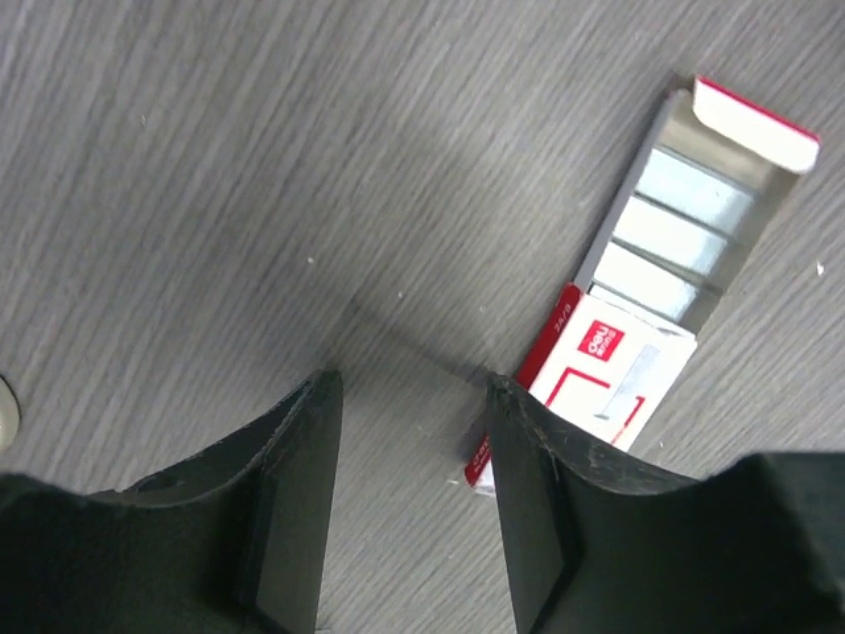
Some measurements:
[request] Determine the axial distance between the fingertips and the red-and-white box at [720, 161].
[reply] 33mm.
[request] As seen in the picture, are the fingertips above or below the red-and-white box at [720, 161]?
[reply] Below.
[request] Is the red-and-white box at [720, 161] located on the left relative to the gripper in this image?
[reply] No.
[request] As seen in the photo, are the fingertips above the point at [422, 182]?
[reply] No.
